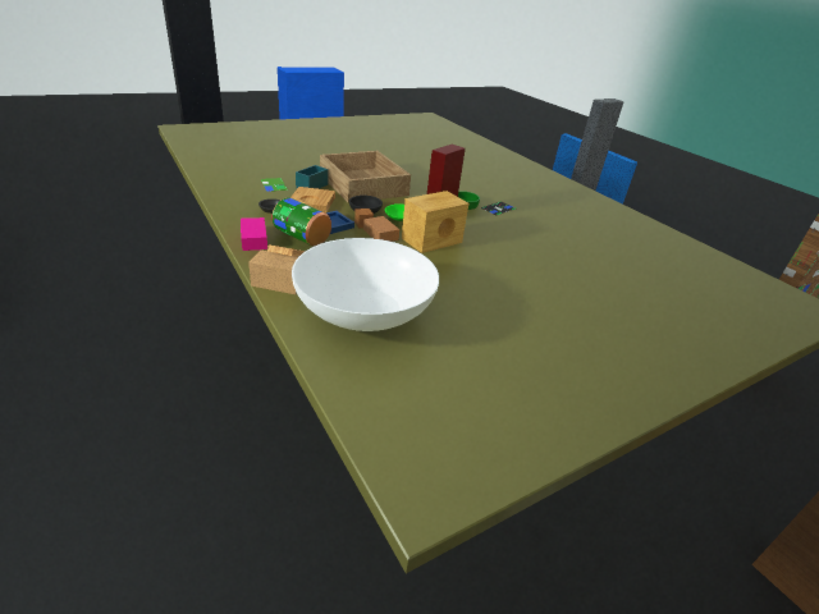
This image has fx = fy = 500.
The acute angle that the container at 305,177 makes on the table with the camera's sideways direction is 59 degrees.
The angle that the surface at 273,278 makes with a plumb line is 0 degrees.
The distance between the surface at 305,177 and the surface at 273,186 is 0.10 m.
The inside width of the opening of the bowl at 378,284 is 0.24 m.
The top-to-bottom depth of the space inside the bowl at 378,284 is 0.07 m.
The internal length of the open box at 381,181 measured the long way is 0.18 m.
